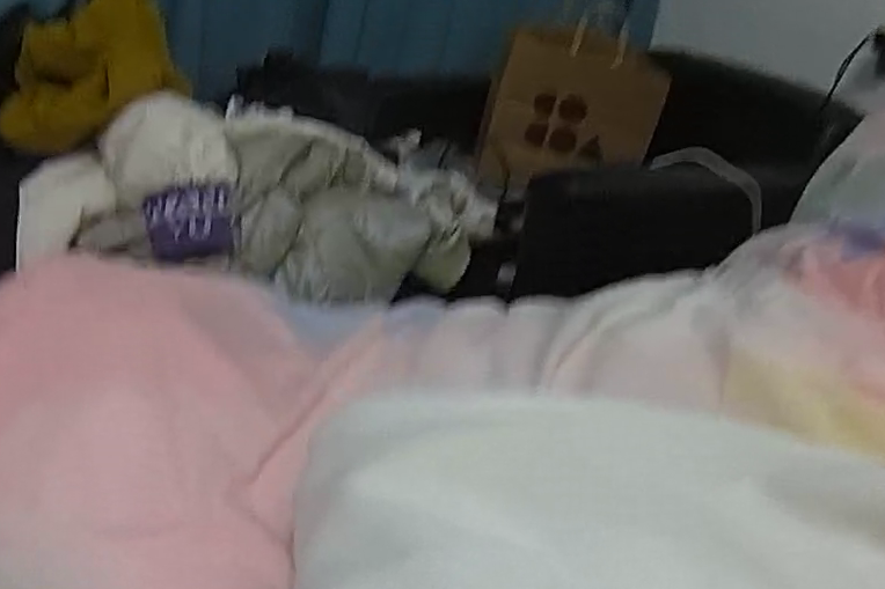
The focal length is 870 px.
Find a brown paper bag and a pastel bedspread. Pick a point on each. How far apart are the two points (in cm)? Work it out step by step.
Brown paper bag: at (569, 115), depth ≈ 155.6 cm
Pastel bedspread: at (36, 439), depth ≈ 42.9 cm
Offset across the image ≈ 67.8 cm
Depth offset = 155.6 - 42.9 = 112.7 cm
Distance = √(offset across the image² + depth offset²) = √(67.8² + 112.7²) = 131.5 cm
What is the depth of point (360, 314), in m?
0.64
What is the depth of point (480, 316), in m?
0.66
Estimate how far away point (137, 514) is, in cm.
40.4
